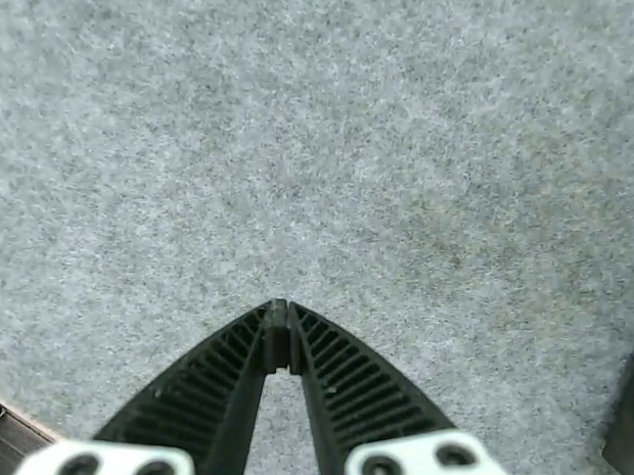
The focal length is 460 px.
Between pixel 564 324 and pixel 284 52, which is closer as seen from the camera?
pixel 284 52

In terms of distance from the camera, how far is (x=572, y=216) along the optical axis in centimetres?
18.2

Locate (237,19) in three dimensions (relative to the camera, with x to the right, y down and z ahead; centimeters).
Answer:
(-2.8, -7.7, 16.5)

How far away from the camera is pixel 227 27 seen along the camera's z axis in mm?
165

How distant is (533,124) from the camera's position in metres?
0.17

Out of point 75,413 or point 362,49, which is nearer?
point 362,49

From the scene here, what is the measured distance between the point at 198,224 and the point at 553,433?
7.02 inches

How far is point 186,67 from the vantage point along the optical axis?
0.17 meters

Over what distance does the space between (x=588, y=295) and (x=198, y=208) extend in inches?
6.27

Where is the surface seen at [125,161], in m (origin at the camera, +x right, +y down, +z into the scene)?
(-0.075, -0.029, 0.180)

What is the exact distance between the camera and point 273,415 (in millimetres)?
211

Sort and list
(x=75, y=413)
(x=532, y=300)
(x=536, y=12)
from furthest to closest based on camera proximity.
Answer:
(x=75, y=413)
(x=532, y=300)
(x=536, y=12)

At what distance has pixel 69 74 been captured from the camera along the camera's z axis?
171 mm

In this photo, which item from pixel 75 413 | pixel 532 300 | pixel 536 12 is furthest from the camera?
pixel 75 413

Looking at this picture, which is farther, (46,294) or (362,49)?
(46,294)

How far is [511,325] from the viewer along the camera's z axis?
0.20 meters

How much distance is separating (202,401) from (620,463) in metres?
0.20

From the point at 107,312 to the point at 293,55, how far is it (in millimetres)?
130

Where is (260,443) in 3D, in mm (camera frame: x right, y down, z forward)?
(-26, 95, 215)

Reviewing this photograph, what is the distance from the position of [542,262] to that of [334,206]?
8.4 centimetres

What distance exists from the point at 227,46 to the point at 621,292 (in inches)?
7.07

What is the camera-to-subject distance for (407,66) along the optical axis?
16.8 cm

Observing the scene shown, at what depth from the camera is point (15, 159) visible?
180mm
